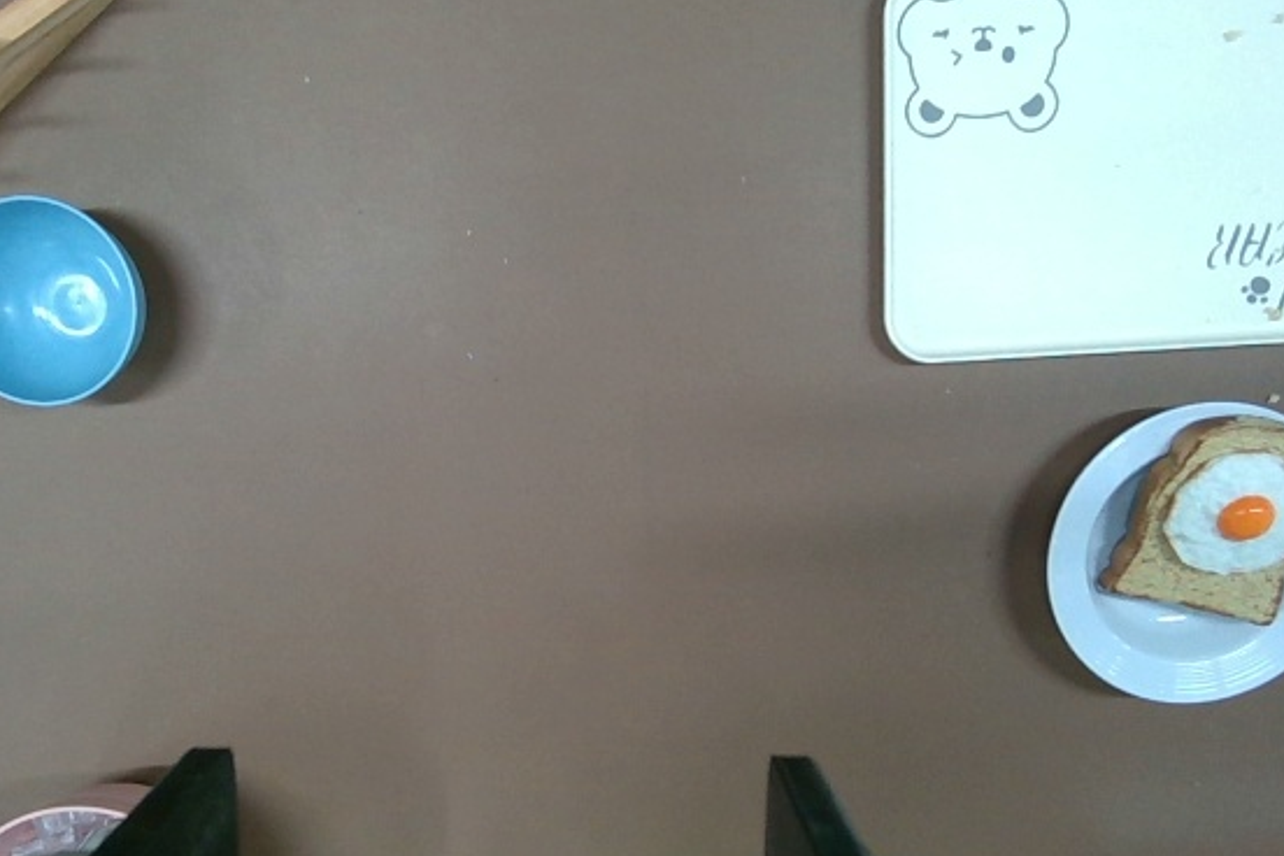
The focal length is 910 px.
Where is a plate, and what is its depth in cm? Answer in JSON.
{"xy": [1161, 652], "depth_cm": 65.3}
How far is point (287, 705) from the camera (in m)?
0.683
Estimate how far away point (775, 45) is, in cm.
60.9
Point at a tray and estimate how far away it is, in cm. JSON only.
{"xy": [1094, 105], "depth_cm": 61.3}
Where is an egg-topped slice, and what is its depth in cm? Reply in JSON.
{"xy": [1233, 519], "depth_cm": 60.7}
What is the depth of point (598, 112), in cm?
61.6
